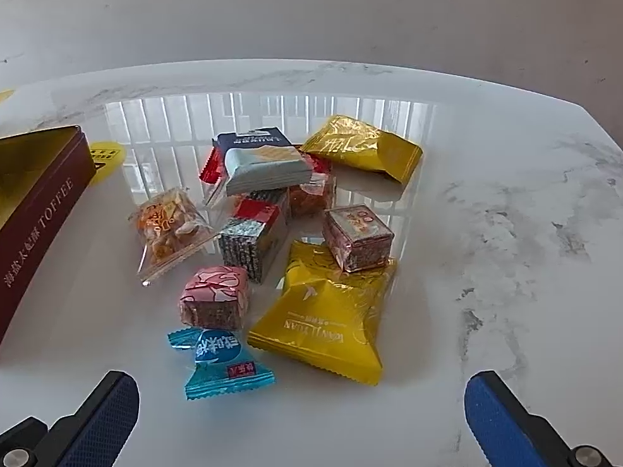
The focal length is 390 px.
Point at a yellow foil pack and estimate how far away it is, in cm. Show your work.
Position in the image: (347, 141)
Opposite edges: (317, 131), (416, 164)
Apparent size = √((416 - 317)² + (164 - 131)²) = 104 px
Physical size ≈ 9.7 cm
Distance from the camera = focal length · physical size / apparent size = 390 · 9.7 / 104 = 36.4 cm
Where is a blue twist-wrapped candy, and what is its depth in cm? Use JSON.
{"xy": [224, 366], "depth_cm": 18.4}
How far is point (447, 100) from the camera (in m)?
0.463
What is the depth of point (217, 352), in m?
0.186
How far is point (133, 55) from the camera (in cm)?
105.7
